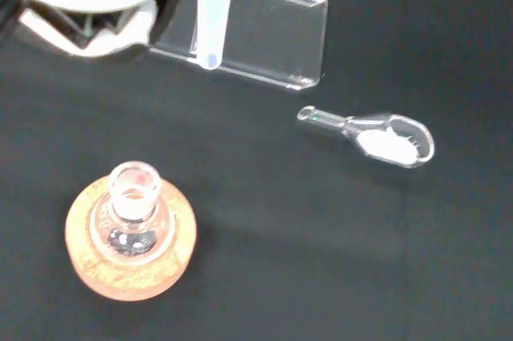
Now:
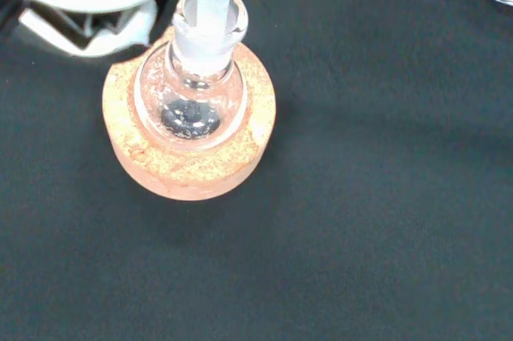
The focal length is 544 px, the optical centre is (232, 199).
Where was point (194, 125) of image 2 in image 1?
[134, 246]
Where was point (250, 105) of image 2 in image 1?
[177, 232]
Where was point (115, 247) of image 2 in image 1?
[67, 337]
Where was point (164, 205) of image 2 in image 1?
[108, 304]
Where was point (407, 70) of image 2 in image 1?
[299, 204]
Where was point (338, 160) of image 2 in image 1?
[244, 271]
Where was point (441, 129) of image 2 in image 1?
[322, 250]
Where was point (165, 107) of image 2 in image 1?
[112, 235]
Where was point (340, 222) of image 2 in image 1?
[243, 320]
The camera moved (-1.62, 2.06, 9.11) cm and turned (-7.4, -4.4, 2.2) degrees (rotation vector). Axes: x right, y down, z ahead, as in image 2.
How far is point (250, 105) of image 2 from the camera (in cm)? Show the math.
Match in image 1: (177, 232)
Lens distortion: small
Corrected for the turn = (177, 232) rotated by (7.4, 4.4, -2.2) degrees = (219, 163)
Disparity in y = 163 - 105 = 58 px
Pixels from centre = 163 - 199 = -36 px
Depth = (focal length * move down - pixels from centre * move ahead) / disparity = (544 * 2.06 - (-36) * 9.11) / 58 = (1120.64 - (-327.96)) / 58 = 1448.6 / 58 = 25.0 cm
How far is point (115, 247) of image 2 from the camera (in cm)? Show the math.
Match in image 1: (67, 337)
Lens distortion: small
Corrected for the turn = (67, 337) rotated by (7.4, 4.4, -2.2) degrees = (119, 267)
Disparity in y = 267 - 247 = 20 px
Pixels from centre = 267 - 199 = 68 px
Depth = (focal length * move down - pixels from centre * move ahead) / disparity = (544 * 2.06 - 68 * 9.11) / 20 = (1120.64 - 619.48) / 20 = 501.16 / 20 = 25.1 cm
